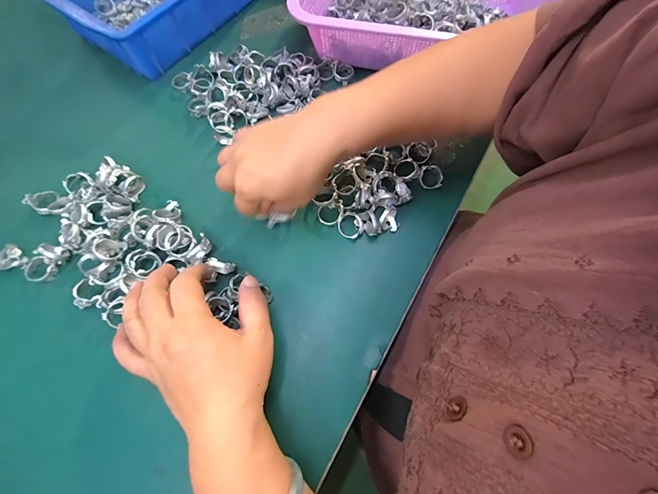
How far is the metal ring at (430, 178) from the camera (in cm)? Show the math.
Endpoints: (418, 177), (443, 177)
True size ≈ 2.7 cm
Size in pixels = 443 - 418 = 25 px
Focal length ≈ 320 px
Distance = focal length · true size / size in pixels = 320 · 2.7 / 25 = 34.6 cm
